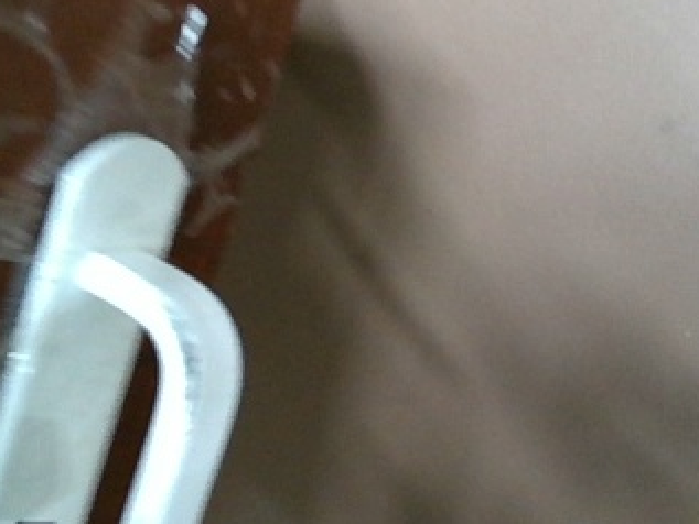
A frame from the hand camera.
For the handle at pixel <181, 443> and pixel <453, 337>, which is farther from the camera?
pixel <453, 337>
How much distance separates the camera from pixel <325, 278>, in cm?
32.2 centimeters
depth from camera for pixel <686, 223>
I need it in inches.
10.2 inches
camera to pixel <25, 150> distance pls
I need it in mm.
159 millimeters
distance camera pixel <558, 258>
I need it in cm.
27.8 centimeters
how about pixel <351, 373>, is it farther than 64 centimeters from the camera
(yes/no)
no
